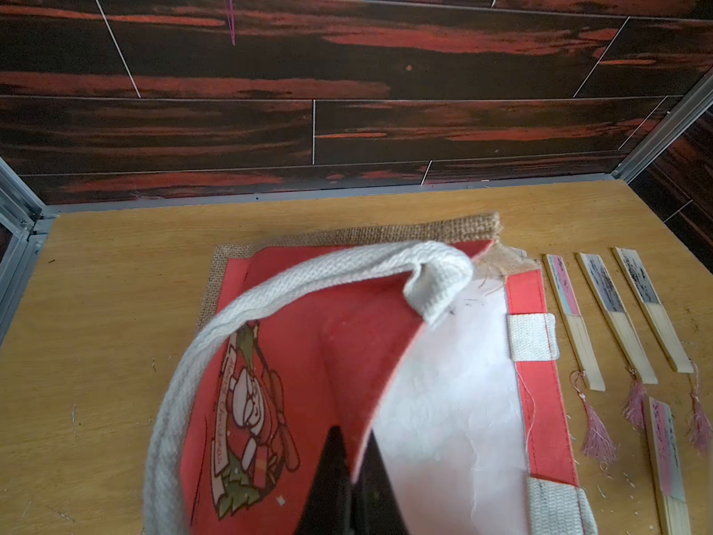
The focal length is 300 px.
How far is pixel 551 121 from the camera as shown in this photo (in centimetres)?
55.5

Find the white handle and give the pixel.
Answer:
(278, 296)

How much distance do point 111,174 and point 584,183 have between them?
2.901ft

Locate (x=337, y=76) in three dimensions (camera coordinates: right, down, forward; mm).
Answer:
(-26, -240, 406)

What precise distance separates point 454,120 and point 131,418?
0.588m

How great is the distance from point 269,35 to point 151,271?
0.328m

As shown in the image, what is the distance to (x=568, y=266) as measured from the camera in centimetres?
52.7

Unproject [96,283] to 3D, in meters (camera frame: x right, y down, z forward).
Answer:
(-0.354, 0.021, 0.395)

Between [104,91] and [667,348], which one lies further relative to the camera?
[667,348]

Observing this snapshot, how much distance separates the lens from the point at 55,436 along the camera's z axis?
30.0 centimetres

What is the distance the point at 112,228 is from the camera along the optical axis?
0.444 m

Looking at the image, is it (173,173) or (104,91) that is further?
(173,173)

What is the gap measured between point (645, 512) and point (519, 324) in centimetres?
31.4

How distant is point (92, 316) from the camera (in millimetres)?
371

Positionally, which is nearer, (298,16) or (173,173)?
(298,16)

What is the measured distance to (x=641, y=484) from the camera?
362 millimetres

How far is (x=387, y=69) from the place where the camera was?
1.361 feet

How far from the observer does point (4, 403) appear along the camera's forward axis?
30.9cm
